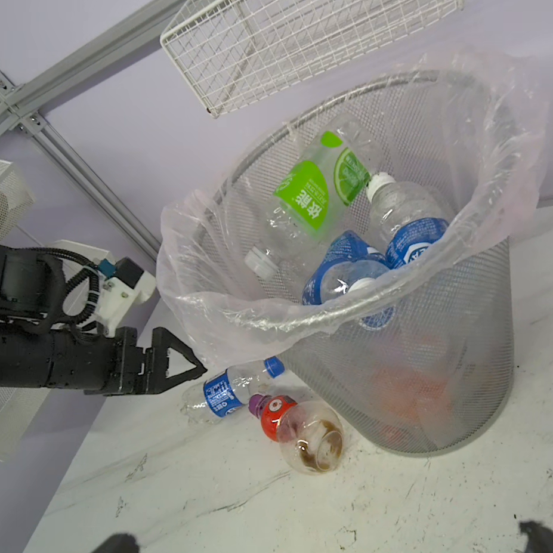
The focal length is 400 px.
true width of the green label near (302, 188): 4.7 cm.
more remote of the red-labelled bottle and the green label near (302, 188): The red-labelled bottle.
